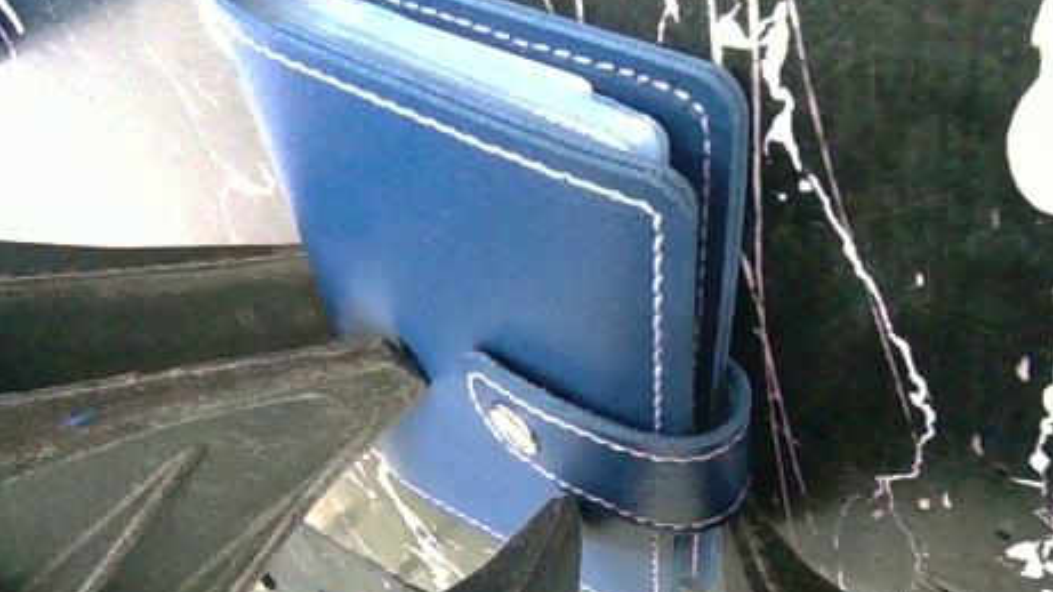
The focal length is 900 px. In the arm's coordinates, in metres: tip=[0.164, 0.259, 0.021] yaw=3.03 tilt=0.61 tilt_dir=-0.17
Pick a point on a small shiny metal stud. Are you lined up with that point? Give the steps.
Small shiny metal stud: pixel (510, 428)
Where the gripper would land if lowered vertically: (647, 516)
Offset right in the image ≈ -0.016 m
Offset up in the image ≈ 0.023 m
Image right, in the arm's axes = (cos(yaw), sin(yaw)) = (cos(3.03), sin(3.03)) = (-0.994, 0.111)
Image up, in the arm's axes = (-sin(yaw), cos(yaw)) = (-0.111, -0.994)
Move = offset right × image right + offset up × image up = -0.016 × (-0.994, 0.111) + 0.023 × (-0.111, -0.994) = (0.013, -0.025) m
Goal = tip + move = (0.164, 0.259) + (0.013, -0.025) = (0.177, 0.234) m
Length of the move = √(0.013² + (-0.025)²) = 0.028 m
Lined up (within 0.02 m)? 0.028 ≥ 0.02, so no
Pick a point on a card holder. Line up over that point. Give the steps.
Card holder: pixel (551, 268)
Where the gripper would land if lowered vertically: (647, 516)
Offset right in the image ≈ -0.007 m
Offset up in the image ≈ 0.056 m
Image right, in the arm's axes = (cos(yaw), sin(yaw)) = (cos(3.03), sin(3.03)) = (-0.994, 0.111)
Image up, in the arm's axes = (-sin(yaw), cos(yaw)) = (-0.111, -0.994)
Move = offset right × image right + offset up × image up = -0.007 × (-0.994, 0.111) + 0.056 × (-0.111, -0.994) = (0.001, -0.056) m
Goal = tip + move = (0.164, 0.259) + (0.001, -0.056) = (0.165, 0.203) m
Length of the move = √(0.001² + (-0.056)²) = 0.056 m
Lined up to begin with (within 0.02 m)? 0.056 ≥ 0.02, so no
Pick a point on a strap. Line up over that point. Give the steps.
Strap: pixel (663, 481)
Where the gripper would land if lowered vertically: (647, 516)
Offset right in the image ≈ 0.010 m
Offset up in the image ≈ 0.027 m
Image right, in the arm's axes = (cos(yaw), sin(yaw)) = (cos(3.03), sin(3.03)) = (-0.994, 0.111)
Image up, in the arm's axes = (-sin(yaw), cos(yaw)) = (-0.111, -0.994)
Move = offset right × image right + offset up × image up = 0.010 × (-0.994, 0.111) + 0.027 × (-0.111, -0.994) = (-0.013, -0.026) m
Goal = tip + move = (0.164, 0.259) + (-0.013, -0.026) = (0.151, 0.233) m
Length of the move = √((-0.013)² + (-0.026)²) = 0.029 m
Lined up to begin with (within 0.02 m)? 0.029 ≥ 0.02, so no
